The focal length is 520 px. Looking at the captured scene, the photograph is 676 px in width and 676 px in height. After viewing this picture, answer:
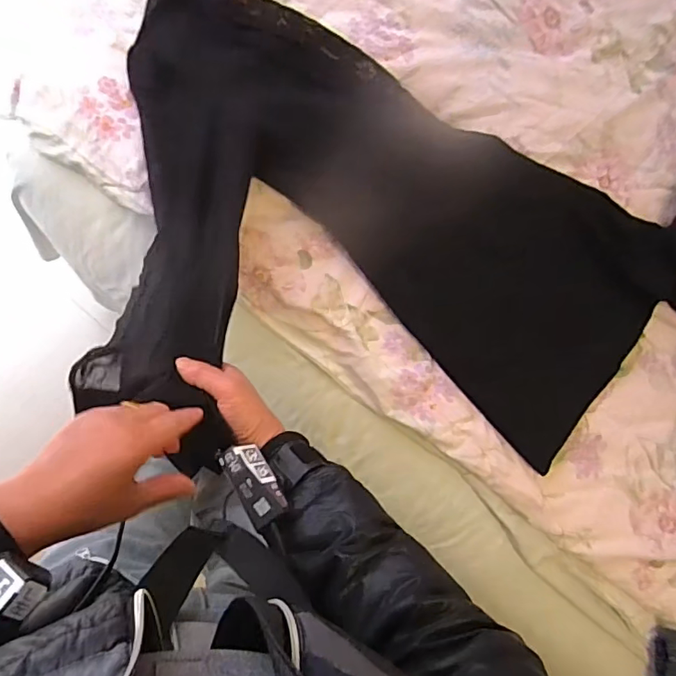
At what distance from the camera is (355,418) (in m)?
0.726

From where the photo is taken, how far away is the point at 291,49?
705 millimetres

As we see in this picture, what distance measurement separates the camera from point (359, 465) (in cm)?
73.7

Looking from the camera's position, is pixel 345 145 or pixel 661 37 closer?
pixel 345 145

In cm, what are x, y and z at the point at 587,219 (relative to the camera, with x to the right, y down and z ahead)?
(35.7, -16.6, 78.6)

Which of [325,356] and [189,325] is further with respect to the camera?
[325,356]

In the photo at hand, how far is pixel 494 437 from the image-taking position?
72.5cm

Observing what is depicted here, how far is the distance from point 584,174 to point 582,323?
212 mm

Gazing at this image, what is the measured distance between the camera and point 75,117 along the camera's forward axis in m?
0.649

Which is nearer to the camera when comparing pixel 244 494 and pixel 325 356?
pixel 244 494

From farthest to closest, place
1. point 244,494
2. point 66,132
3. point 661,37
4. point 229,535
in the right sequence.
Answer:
point 661,37 > point 66,132 > point 229,535 > point 244,494

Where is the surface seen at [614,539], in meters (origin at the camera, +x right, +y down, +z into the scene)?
(0.411, 0.304, 0.767)

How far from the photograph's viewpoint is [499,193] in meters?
0.761

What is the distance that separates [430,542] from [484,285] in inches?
15.50

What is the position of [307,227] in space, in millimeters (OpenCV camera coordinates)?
(-44, -148, 727)

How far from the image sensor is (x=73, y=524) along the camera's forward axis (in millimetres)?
325

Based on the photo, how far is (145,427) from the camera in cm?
36.3

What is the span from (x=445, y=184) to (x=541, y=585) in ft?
2.003

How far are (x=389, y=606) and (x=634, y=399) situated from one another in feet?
2.023

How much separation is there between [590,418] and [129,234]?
0.705 metres

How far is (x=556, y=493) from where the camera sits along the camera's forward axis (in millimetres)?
747

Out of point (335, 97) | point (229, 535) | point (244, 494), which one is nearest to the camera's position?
point (244, 494)

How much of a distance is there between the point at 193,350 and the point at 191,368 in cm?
3.2
